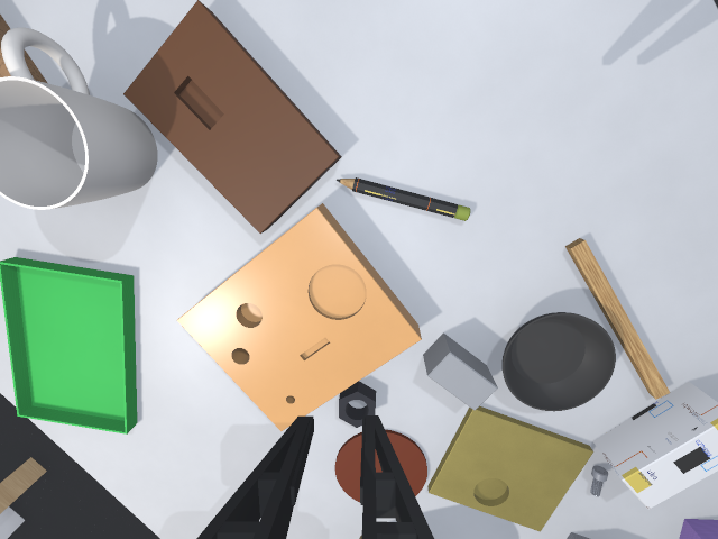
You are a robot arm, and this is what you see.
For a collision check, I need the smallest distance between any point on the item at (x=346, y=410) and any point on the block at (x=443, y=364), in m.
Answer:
about 0.06 m
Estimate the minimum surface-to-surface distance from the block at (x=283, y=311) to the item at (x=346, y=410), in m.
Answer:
about 0.01 m
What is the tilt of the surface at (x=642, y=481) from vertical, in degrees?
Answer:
about 90°
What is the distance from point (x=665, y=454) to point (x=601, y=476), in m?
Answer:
about 0.07 m
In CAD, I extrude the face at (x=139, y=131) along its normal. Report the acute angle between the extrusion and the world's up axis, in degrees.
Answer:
about 85°
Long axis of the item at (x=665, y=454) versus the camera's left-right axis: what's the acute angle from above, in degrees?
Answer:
about 43°
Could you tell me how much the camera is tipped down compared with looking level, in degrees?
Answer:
about 74°
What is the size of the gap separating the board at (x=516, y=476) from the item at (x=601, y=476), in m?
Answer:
about 0.01 m
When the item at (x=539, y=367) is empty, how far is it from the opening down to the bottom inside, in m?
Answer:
about 0.02 m
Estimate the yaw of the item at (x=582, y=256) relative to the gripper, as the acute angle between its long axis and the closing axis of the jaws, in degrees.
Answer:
about 57°
